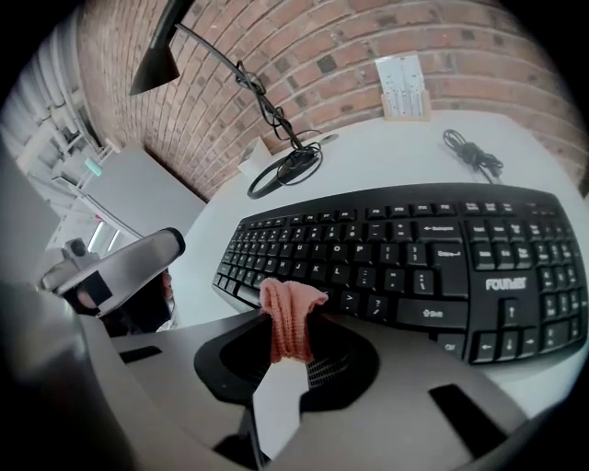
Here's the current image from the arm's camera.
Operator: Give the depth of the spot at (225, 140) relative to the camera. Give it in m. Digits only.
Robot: 0.503
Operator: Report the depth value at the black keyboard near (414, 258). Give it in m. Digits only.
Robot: 0.076
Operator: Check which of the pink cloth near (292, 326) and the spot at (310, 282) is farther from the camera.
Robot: spot at (310, 282)
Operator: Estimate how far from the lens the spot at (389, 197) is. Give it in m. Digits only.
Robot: 0.109
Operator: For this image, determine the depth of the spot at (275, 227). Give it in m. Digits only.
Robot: 0.184
